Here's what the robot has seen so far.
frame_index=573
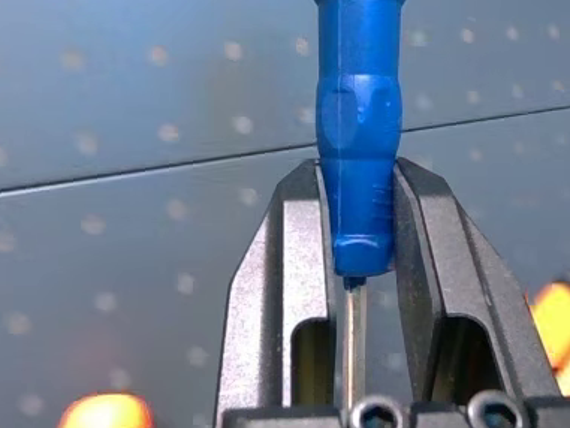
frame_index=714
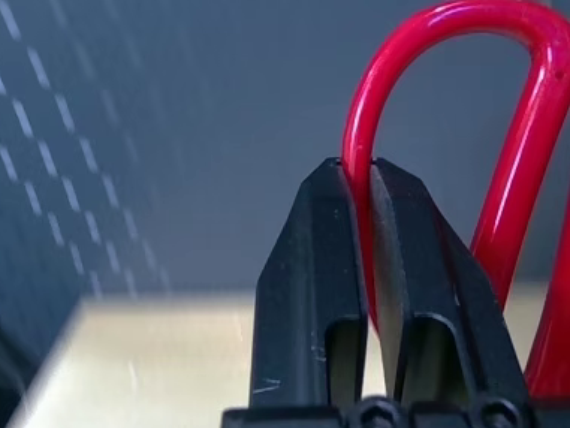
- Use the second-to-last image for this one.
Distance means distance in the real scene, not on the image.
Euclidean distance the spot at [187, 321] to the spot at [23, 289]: 0.05 m
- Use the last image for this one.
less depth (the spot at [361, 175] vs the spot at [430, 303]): the spot at [430, 303]
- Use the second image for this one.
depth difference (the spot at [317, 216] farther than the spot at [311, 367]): 0.03 m
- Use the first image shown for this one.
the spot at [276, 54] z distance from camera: 0.18 m
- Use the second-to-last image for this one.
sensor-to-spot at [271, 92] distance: 0.18 m
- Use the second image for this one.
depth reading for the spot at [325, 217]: 0.10 m
